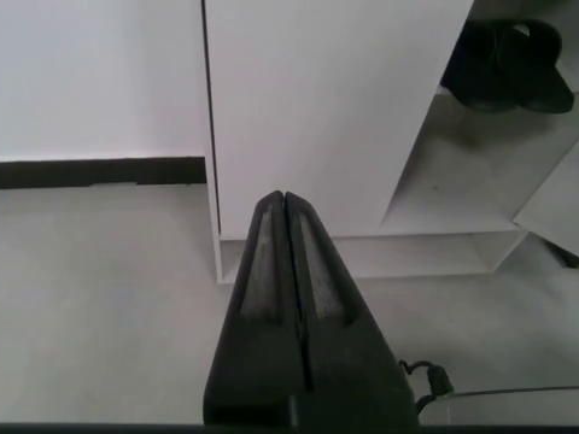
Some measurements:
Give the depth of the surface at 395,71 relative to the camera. 0.394 meters, roughly.
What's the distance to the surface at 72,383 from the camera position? Its depth is about 0.513 meters.
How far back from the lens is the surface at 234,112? About 0.394 meters from the camera.
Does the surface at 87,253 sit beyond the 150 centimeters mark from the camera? No.
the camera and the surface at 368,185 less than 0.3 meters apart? No.
